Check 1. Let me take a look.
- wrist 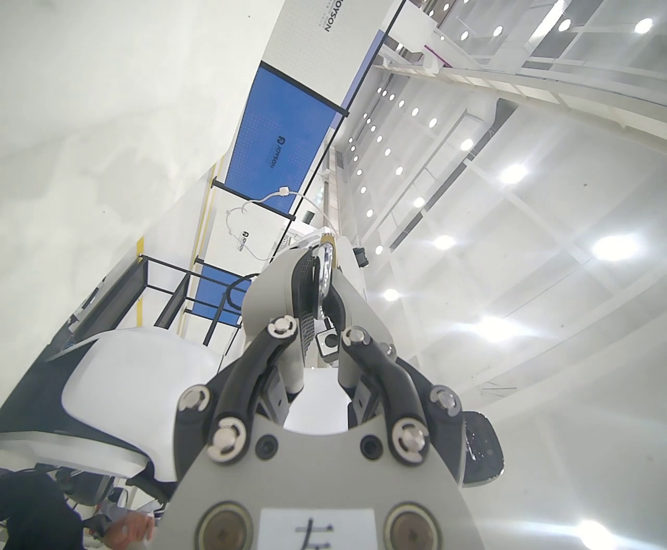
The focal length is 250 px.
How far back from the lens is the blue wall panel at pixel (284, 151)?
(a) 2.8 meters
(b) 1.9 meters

a

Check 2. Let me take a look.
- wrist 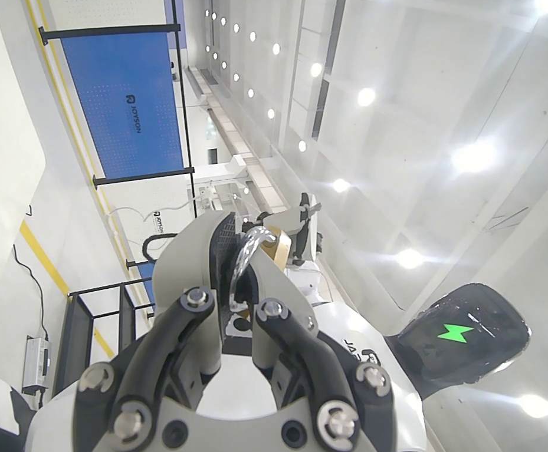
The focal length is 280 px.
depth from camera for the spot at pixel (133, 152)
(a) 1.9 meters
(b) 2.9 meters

b

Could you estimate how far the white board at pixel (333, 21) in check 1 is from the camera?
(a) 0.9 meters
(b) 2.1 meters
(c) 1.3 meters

b

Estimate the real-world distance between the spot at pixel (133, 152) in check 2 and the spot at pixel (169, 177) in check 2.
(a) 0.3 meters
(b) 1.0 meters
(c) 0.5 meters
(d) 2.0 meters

c

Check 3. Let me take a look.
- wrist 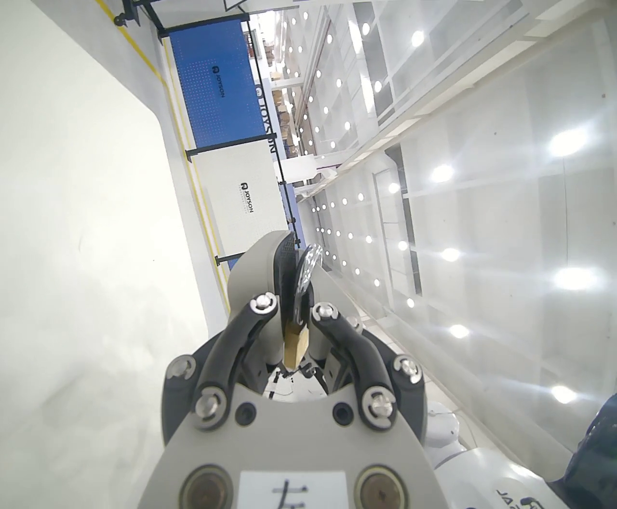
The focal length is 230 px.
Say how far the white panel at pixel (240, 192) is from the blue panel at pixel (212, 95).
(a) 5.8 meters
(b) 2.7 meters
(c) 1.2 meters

c

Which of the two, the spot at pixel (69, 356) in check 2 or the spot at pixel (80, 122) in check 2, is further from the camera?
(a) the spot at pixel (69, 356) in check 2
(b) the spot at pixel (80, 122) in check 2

b

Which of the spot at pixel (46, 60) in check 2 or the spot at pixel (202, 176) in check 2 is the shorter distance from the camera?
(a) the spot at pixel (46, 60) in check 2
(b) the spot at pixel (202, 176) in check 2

a

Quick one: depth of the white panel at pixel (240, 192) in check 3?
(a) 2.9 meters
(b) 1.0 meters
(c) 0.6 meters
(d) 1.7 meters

a

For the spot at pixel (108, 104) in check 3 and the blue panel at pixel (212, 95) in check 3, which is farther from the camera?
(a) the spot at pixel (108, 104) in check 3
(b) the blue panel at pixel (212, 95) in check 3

b

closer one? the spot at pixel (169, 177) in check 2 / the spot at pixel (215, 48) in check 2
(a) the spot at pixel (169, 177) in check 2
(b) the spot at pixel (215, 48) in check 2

a

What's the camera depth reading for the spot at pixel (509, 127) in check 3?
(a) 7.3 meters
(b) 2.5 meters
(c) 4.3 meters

c

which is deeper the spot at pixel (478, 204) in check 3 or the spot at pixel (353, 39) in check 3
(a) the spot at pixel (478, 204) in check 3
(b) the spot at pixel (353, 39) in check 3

b

